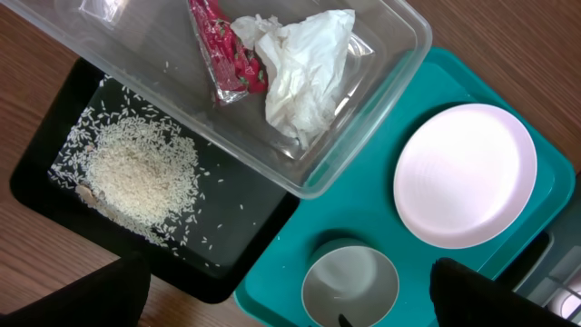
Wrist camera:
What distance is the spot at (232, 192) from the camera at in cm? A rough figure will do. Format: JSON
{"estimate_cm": 37}
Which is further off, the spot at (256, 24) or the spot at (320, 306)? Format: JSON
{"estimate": "spot at (320, 306)"}
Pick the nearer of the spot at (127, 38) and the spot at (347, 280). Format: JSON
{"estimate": "spot at (127, 38)"}
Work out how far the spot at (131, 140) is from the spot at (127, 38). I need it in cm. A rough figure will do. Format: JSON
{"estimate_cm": 11}
